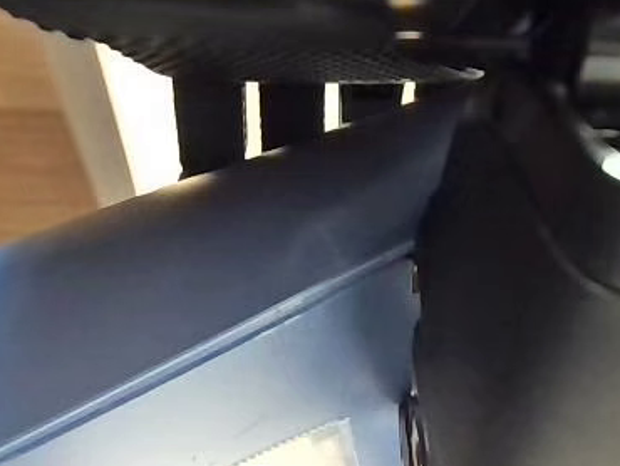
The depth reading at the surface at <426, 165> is 8.3 cm.
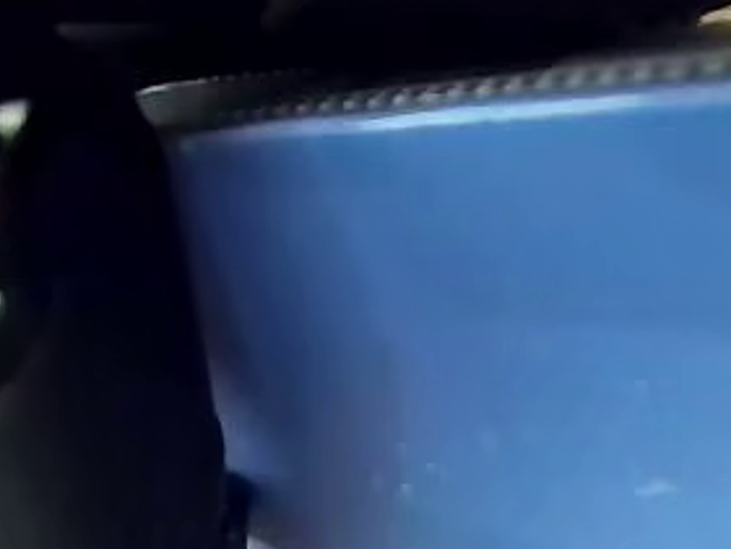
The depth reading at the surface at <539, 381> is 6.8 cm.
